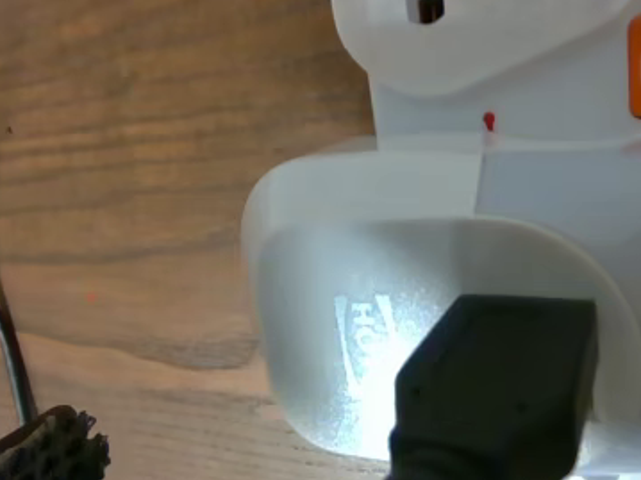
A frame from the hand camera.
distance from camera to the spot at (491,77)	3.6 in
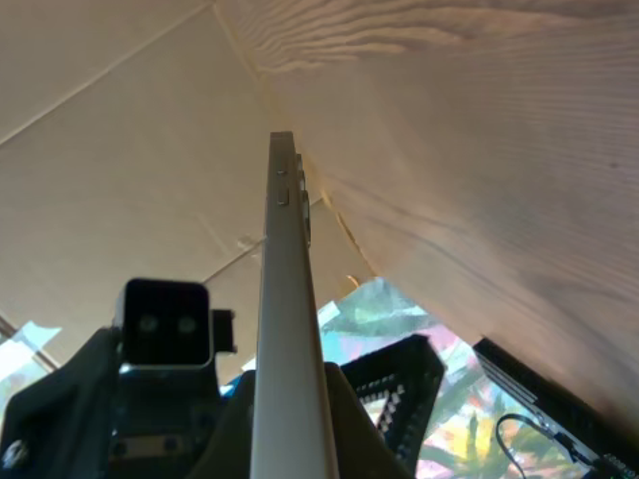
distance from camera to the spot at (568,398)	18.5 in
